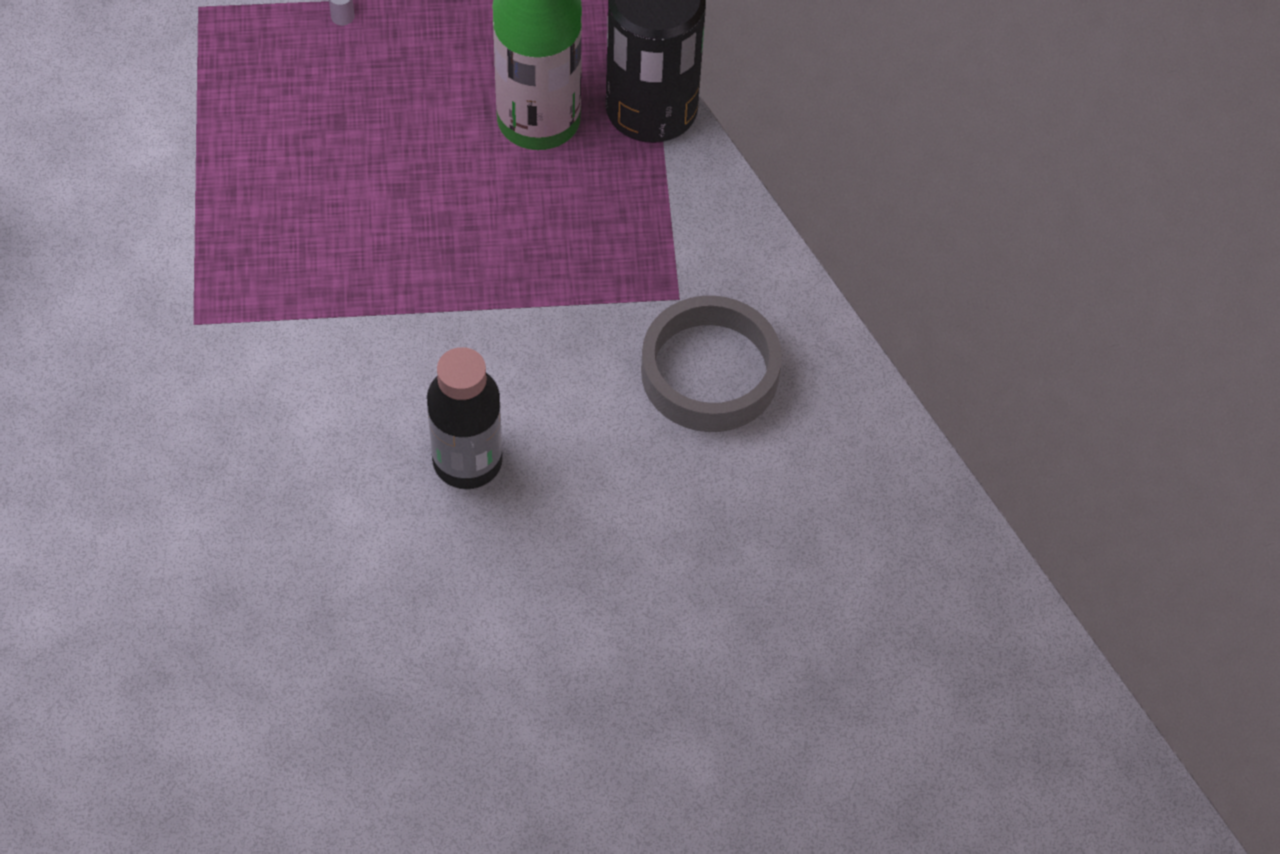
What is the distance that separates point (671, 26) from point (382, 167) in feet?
0.770

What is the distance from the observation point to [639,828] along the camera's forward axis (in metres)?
1.477

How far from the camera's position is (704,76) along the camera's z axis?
2.575 metres

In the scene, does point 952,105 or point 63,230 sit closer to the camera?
point 63,230

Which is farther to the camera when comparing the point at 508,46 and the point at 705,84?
the point at 705,84

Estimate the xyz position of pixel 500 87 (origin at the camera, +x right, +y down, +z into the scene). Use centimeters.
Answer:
(-9.6, -23.4, 169.6)

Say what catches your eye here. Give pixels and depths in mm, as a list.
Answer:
- can (654, 66): 1662 mm

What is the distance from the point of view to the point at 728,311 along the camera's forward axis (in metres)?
1.645

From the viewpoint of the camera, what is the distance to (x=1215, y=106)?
8.442 feet

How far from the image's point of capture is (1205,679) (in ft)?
7.331

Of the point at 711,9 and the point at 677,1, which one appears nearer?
the point at 677,1

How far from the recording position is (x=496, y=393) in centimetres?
153.5

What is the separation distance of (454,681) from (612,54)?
1.480ft

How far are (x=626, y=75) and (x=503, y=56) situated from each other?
86 millimetres

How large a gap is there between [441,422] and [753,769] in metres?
0.288

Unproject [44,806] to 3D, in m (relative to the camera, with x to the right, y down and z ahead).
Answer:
(-0.357, 0.228, 1.474)

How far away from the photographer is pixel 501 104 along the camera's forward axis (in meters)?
1.712

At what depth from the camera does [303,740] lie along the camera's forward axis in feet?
4.923
